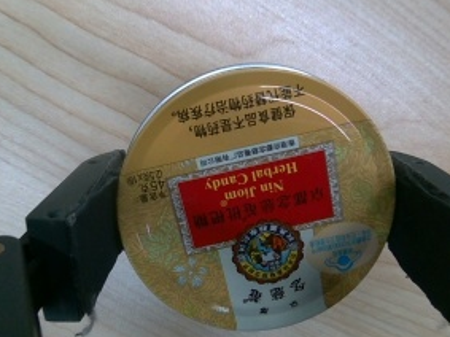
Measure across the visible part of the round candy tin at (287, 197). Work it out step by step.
Actual span ≈ 6.7 cm
Opposite edges: (118, 197), (393, 197)
Span in pixels = 393 − 118 = 275 px
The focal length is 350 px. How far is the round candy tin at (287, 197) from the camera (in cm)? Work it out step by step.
Distance from the camera = focal length × actual span / span in pixels = 350 × 6.7 / 275 = 8.5 cm
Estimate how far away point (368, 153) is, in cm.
8.2
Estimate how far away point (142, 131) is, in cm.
7.9
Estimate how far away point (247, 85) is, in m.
0.077
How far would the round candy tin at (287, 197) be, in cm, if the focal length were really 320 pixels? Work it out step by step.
Distance from the camera = focal length × actual span / span in pixels = 320 × 6.7 / 275 = 7.8 cm
